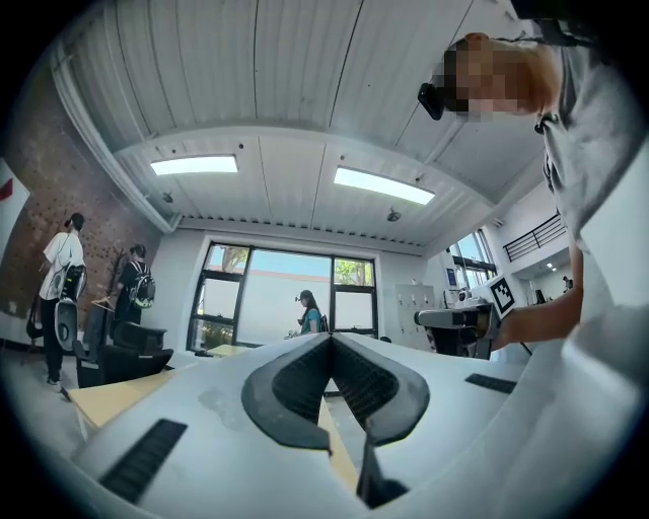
[request] What's the extra depth of the spot at (297,309) beyond the spot at (296,120)?
A) 0.5 m B) 1.6 m C) 0.9 m D) 0.3 m
[reply] B) 1.6 m
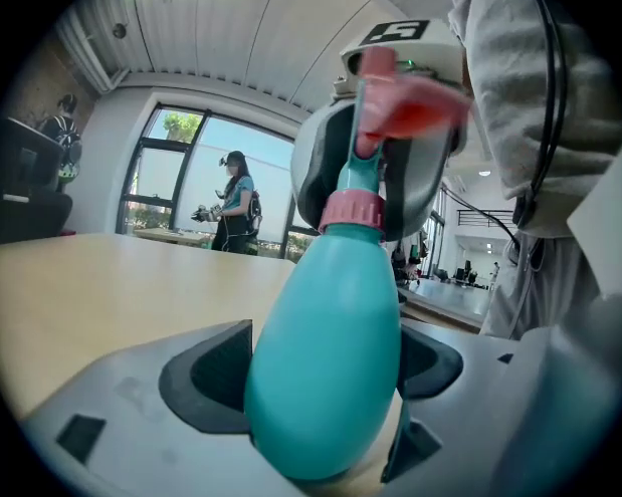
[request] What's the extra depth of the spot at (418,302) beyond the spot at (188,190)?
A) 0.4 m B) 0.2 m C) 0.8 m
[reply] A) 0.4 m
